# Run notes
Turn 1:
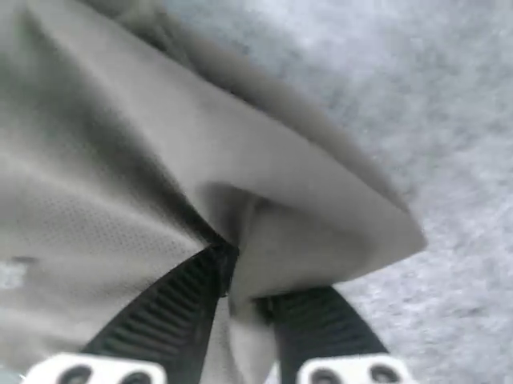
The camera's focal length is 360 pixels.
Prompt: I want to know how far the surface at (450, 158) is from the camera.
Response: 10.6cm.

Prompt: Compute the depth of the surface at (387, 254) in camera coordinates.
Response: 12.1cm.

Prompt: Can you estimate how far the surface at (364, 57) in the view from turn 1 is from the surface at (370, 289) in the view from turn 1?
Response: 8.5cm.

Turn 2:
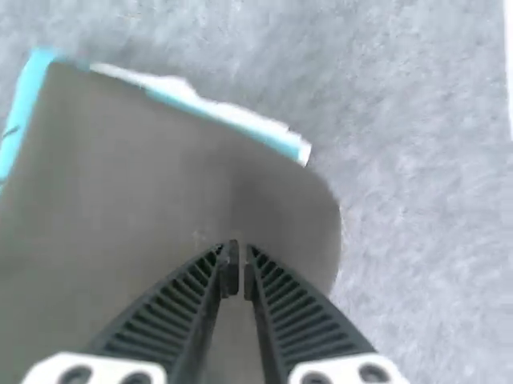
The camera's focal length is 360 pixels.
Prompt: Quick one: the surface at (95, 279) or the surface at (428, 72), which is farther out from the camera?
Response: The surface at (428, 72).

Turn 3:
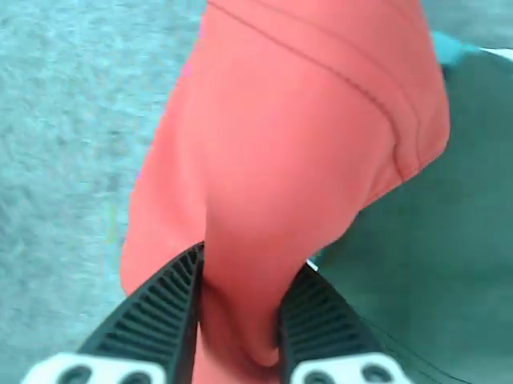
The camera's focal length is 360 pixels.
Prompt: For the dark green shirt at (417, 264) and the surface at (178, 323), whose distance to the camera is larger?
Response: The dark green shirt at (417, 264).

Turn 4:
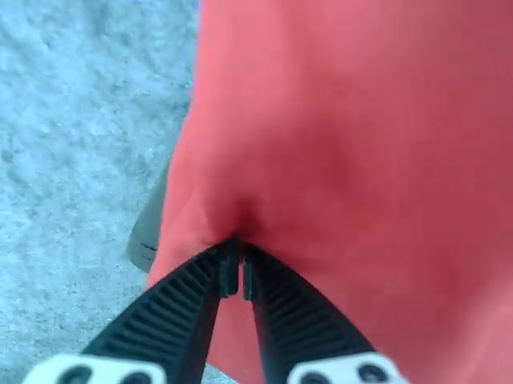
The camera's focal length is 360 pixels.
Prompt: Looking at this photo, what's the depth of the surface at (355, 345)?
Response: 8.5cm.

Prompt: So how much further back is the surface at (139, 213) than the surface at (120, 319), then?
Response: 9.0cm.

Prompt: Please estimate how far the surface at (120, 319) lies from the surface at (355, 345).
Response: 5.7cm.

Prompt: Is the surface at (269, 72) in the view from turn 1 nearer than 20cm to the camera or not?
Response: Yes.

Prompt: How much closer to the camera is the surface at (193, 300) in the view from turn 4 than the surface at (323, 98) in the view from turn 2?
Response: 17.4cm.

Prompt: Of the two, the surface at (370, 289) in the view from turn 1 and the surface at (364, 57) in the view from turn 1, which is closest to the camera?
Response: The surface at (364, 57) in the view from turn 1.

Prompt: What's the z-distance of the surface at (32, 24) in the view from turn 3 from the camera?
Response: 24.3cm.

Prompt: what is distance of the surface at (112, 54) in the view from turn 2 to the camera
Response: 22.6cm.

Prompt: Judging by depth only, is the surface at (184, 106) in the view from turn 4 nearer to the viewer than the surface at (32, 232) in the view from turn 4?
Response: Yes.

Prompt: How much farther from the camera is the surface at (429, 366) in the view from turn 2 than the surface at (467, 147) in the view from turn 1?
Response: 20.2cm.

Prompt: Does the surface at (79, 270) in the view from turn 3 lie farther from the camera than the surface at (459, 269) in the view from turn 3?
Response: Yes.

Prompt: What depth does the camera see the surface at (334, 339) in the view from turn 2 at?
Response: 8.7cm.

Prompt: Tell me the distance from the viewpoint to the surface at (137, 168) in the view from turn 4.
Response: 16.7cm.

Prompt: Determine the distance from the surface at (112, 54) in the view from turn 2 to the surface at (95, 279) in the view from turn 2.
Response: 13.8cm.

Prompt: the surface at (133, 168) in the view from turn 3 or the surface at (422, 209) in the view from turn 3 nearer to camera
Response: The surface at (422, 209) in the view from turn 3.

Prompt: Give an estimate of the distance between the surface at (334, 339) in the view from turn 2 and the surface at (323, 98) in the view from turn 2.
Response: 21.6cm.

